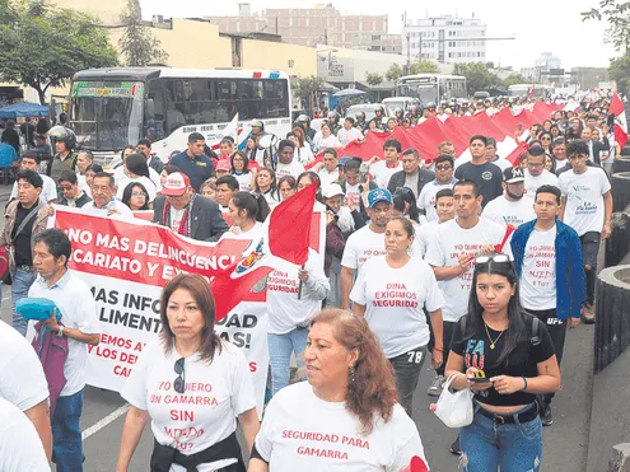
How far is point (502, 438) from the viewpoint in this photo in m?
4.07

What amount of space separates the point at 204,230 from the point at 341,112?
3712cm

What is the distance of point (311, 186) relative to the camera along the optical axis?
5.77 meters

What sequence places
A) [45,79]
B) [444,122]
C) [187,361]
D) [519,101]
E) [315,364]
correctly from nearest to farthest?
1. [315,364]
2. [187,361]
3. [444,122]
4. [45,79]
5. [519,101]

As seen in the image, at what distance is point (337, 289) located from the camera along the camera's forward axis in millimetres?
8663

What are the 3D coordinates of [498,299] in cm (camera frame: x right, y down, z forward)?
(85, 29, 402)

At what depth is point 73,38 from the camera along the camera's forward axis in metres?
27.3

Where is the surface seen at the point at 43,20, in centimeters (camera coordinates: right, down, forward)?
(-856, -679, 2712)

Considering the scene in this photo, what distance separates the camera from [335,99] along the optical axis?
168ft

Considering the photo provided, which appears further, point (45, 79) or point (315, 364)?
point (45, 79)

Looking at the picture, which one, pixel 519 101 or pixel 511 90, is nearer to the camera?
pixel 519 101

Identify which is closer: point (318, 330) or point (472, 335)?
point (318, 330)

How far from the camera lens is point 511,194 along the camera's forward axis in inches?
292

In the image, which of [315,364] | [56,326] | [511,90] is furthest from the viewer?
[511,90]

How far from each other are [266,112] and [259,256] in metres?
22.0

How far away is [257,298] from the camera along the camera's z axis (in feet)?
19.8

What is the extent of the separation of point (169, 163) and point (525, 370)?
8.50 meters

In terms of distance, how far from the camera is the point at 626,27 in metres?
7.14

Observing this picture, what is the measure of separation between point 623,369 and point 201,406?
11.9ft

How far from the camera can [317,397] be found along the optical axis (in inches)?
121

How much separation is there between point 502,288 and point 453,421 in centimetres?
66

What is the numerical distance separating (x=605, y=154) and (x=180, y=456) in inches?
531

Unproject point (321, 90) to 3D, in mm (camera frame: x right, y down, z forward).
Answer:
(388, -8913, 53112)
